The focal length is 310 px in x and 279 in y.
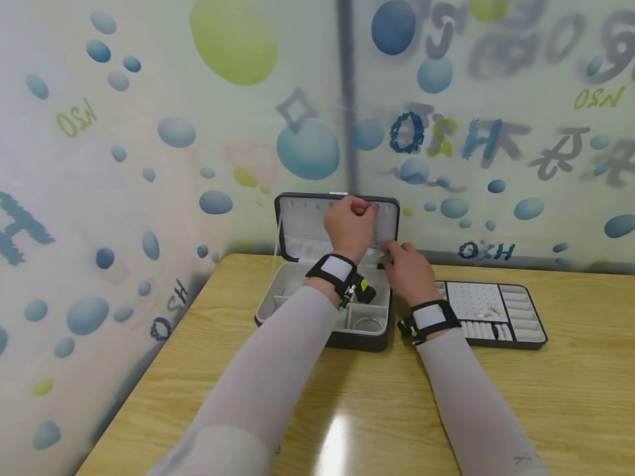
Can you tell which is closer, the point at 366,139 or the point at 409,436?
the point at 409,436

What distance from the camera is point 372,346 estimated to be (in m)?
0.56

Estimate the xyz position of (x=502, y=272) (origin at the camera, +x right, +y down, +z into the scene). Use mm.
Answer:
(407, 86, 645)

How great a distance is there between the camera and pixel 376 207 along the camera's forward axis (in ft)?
1.88

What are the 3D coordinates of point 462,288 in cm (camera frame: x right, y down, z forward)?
(29.7, 11.7, 61.3)

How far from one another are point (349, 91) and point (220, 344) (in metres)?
0.54

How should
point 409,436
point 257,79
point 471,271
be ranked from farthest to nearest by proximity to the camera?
point 471,271
point 257,79
point 409,436

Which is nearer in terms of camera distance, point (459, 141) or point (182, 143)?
point (459, 141)

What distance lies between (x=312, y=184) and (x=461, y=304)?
398 millimetres

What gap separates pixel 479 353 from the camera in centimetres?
52.5

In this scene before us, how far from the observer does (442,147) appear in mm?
561

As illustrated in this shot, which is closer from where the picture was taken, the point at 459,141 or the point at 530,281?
the point at 459,141

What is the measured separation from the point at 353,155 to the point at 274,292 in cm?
33.6

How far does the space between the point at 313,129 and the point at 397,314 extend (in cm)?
42.3

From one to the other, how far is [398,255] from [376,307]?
5.08 inches

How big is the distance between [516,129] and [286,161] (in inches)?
16.54

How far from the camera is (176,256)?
674mm

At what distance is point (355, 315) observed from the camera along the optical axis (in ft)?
2.03

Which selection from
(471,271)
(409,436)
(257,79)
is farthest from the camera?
(471,271)

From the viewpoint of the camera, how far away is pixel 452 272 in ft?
2.21

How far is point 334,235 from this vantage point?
53.0cm

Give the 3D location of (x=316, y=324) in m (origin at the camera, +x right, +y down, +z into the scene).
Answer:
(-0.001, 0.129, 0.425)

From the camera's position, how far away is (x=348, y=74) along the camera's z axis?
491 mm
